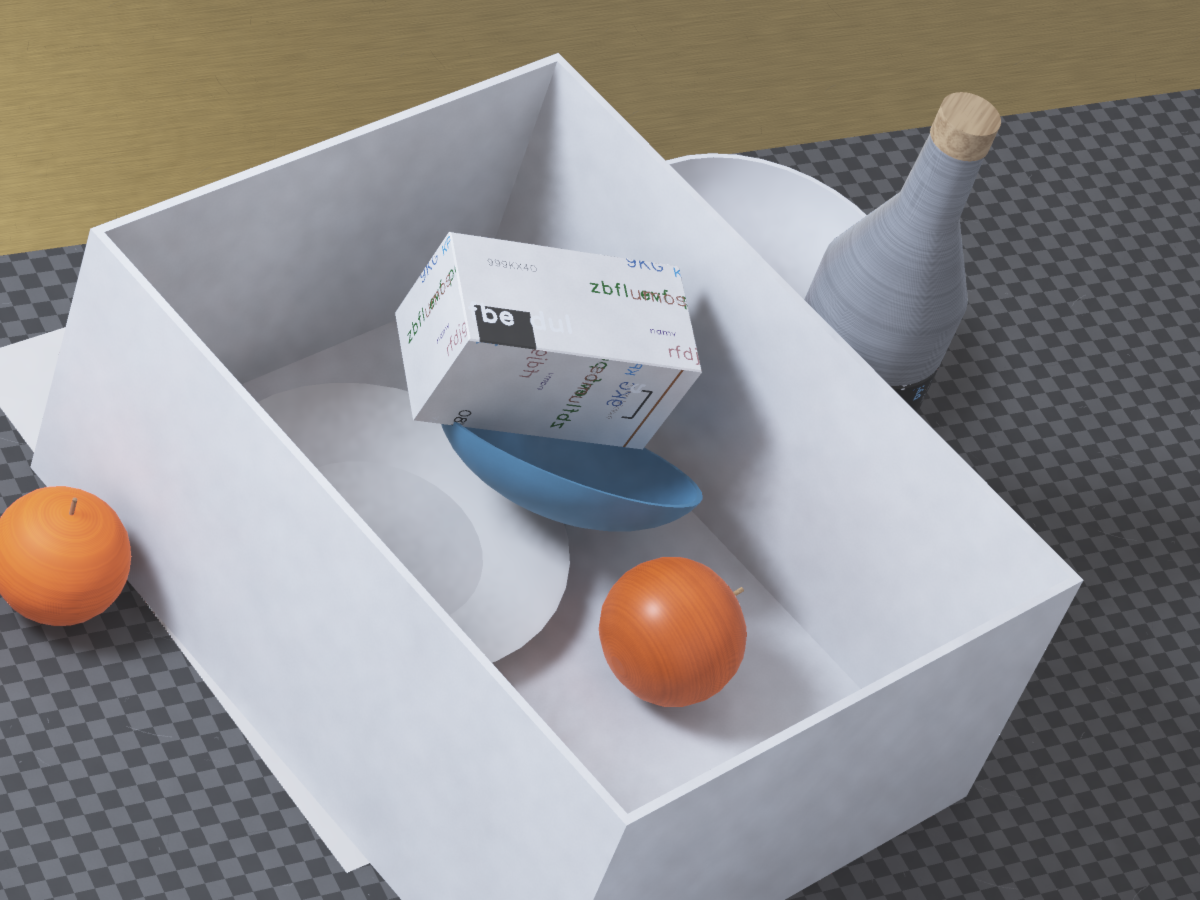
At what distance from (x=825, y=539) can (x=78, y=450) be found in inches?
14.94

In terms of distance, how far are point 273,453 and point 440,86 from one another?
1790mm

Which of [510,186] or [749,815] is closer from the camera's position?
[749,815]

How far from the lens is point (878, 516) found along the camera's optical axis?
2.02 meters

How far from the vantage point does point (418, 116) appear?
203.7 centimetres

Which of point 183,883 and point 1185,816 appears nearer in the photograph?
point 183,883

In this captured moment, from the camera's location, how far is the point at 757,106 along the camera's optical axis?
12.224 ft

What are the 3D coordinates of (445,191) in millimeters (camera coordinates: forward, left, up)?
(2110, 80, 134)

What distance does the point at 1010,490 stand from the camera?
2.22 meters

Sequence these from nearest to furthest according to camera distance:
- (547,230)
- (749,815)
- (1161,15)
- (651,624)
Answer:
1. (749,815)
2. (651,624)
3. (547,230)
4. (1161,15)

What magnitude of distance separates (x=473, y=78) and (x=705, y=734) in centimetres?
169.0

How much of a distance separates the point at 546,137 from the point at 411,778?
40.4 centimetres

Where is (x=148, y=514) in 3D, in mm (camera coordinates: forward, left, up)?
(1967, 219, -31)

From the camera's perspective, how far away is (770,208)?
89.26 inches

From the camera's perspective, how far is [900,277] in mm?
1985

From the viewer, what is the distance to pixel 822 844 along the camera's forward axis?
1.96 meters

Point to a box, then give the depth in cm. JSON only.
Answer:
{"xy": [546, 342], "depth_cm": 197.7}

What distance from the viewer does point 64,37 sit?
139.22 inches
